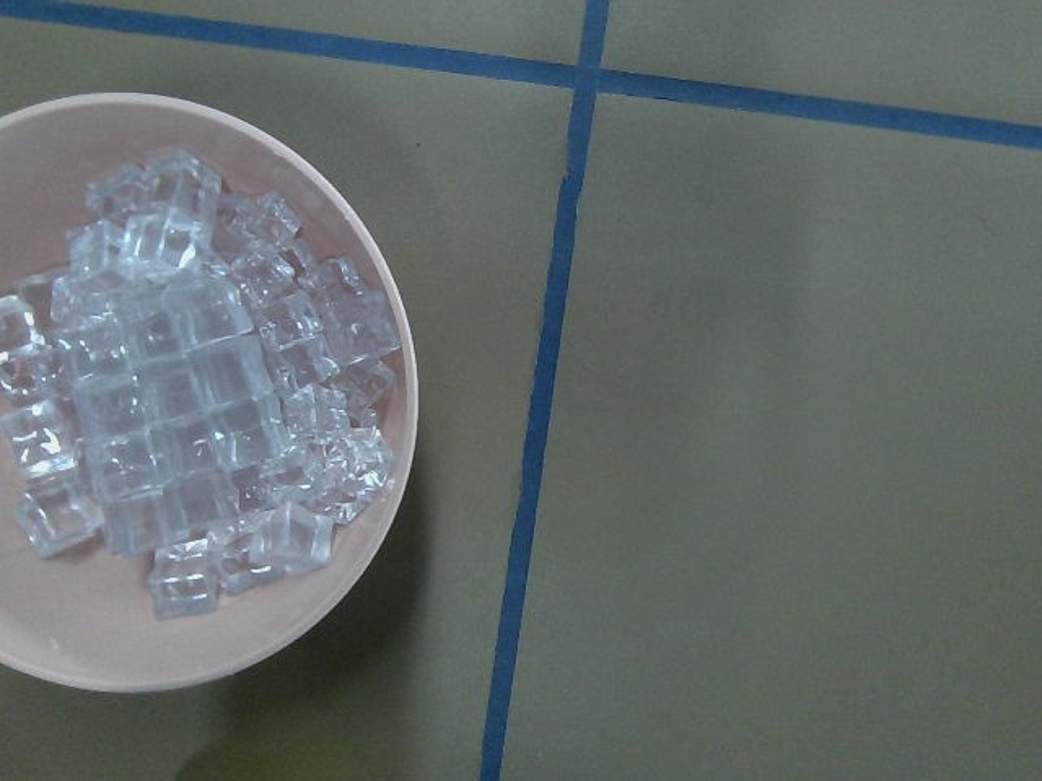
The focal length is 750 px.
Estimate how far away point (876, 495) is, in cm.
34.4
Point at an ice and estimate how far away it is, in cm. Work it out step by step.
Location: (183, 578)
Endpoints: (177, 544), (189, 613)
Size in the image = √((189 - 177)² + (613 - 544)²) = 70 px
True size ≈ 2.8 cm
Distance from the camera = focal length × true size / size in the image = 750 × 2.8 / 70 = 30.0 cm
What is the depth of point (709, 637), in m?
0.348
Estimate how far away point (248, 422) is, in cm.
29.5
